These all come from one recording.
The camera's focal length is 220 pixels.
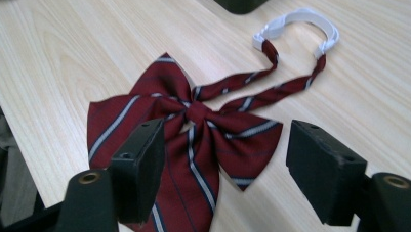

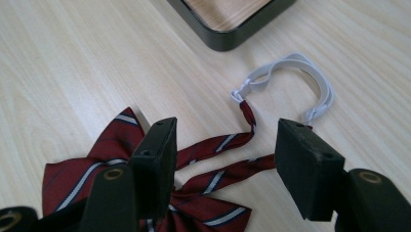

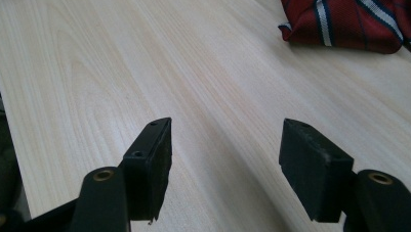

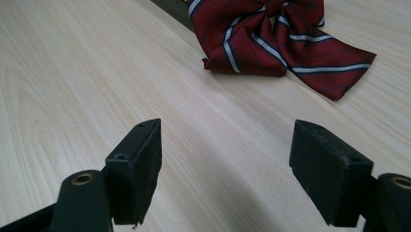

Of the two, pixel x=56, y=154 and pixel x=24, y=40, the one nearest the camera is pixel x=56, y=154.
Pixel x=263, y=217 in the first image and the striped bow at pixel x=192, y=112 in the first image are 0.090 m apart.
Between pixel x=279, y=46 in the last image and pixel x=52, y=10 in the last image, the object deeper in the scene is pixel x=52, y=10 in the last image.
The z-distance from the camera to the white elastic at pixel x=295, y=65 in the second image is 0.172 m.
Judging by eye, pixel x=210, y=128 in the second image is 0.176 m from the camera.
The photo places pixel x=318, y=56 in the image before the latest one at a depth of 0.146 m.
